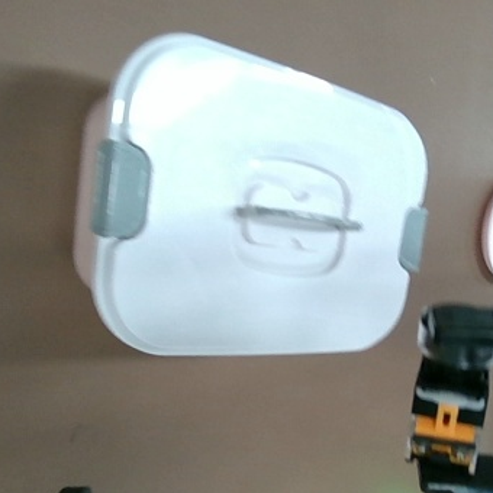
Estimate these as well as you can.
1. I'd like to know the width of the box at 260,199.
approximately 13.0 inches
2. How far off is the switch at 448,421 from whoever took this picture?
approximately 8.8 inches
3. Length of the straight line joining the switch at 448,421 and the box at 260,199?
approximately 11.2 inches
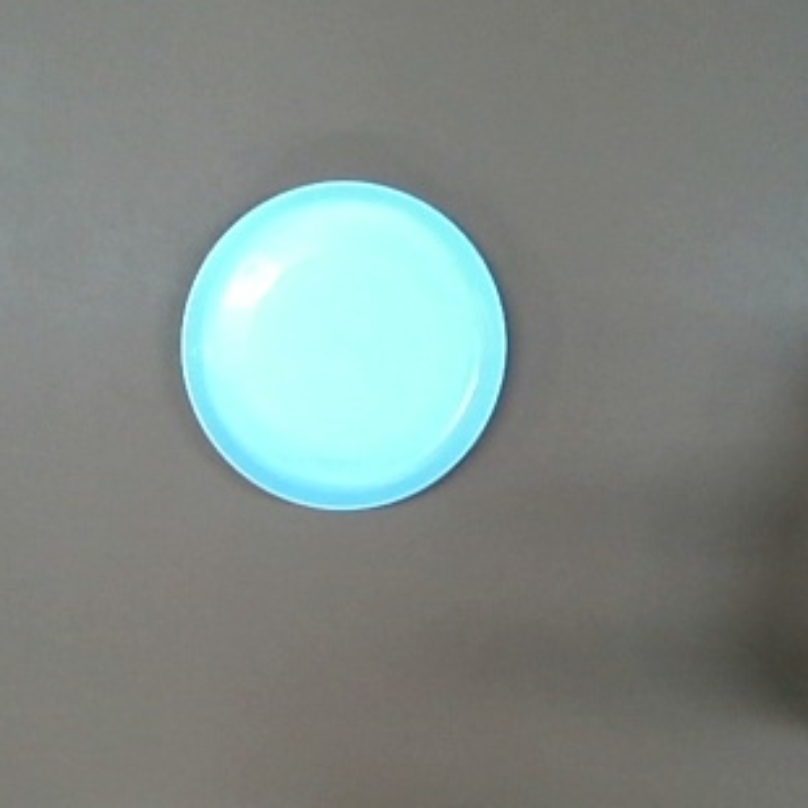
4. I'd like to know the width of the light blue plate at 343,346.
approximately 7.3 inches
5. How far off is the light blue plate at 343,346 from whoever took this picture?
approximately 23.1 inches
